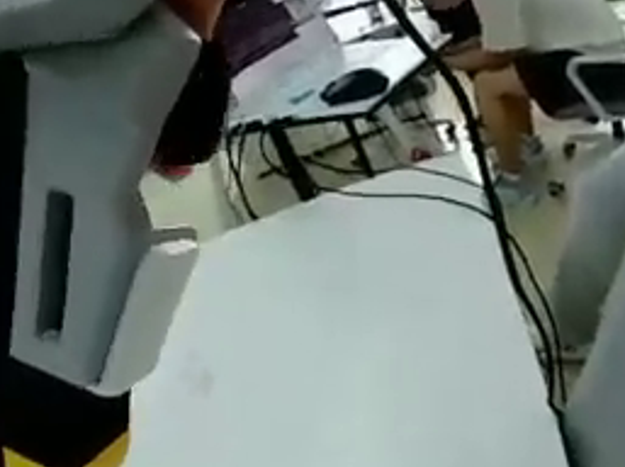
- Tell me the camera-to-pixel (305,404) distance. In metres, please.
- 0.475 m
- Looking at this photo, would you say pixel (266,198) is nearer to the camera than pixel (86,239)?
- no
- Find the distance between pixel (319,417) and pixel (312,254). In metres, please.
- 0.280 m
